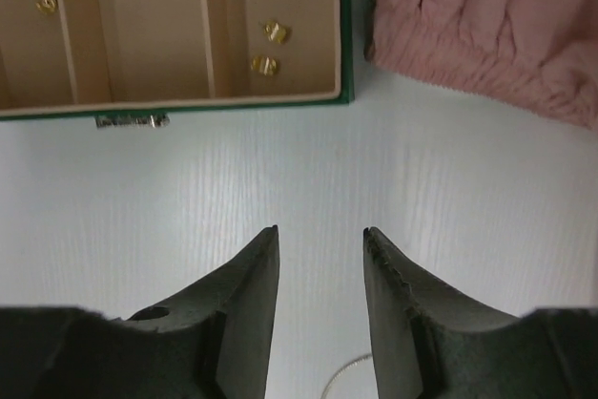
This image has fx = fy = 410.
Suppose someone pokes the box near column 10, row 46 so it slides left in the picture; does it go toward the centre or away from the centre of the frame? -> away from the centre
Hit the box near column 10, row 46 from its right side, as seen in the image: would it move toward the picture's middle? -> no
